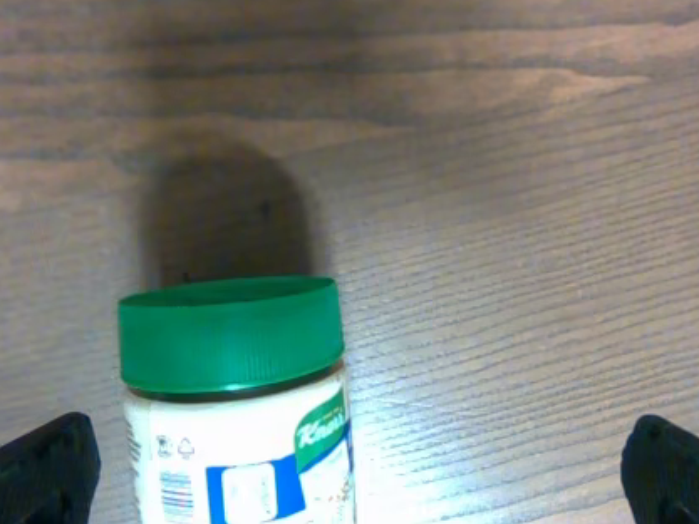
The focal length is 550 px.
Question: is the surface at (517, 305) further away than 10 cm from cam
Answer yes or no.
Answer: yes

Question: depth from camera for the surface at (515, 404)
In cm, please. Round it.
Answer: Close to 22 cm.

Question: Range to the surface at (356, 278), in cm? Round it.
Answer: Estimated at 21 cm.

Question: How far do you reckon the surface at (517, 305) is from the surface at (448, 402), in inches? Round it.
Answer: Somewhere around 2 in.

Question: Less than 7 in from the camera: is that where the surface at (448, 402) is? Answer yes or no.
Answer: no

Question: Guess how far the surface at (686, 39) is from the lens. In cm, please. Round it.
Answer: Its depth is about 22 cm.

